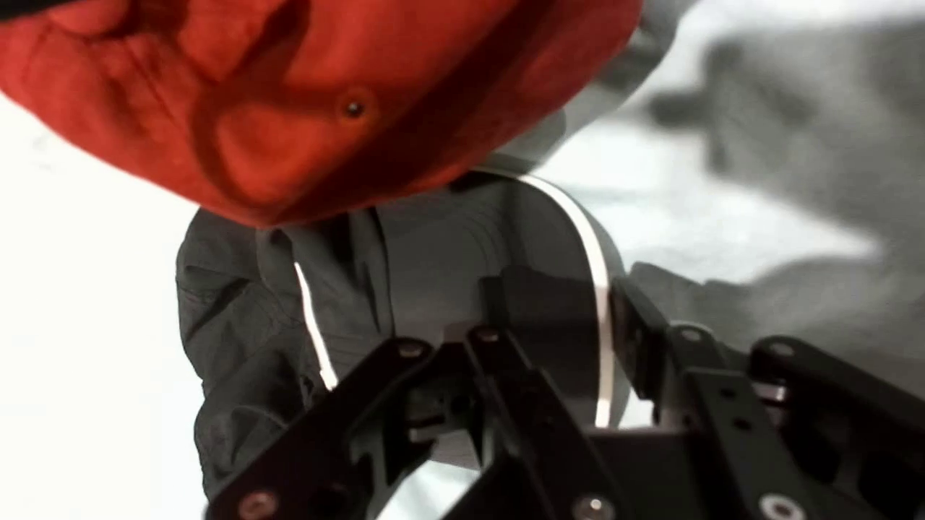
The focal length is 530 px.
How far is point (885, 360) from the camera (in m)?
0.15
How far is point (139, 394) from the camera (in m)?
0.35
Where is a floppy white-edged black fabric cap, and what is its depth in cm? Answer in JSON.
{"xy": [483, 251], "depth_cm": 18.6}
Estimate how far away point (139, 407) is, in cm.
34.8
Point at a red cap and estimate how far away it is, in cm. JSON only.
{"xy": [297, 109], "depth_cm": 9.9}
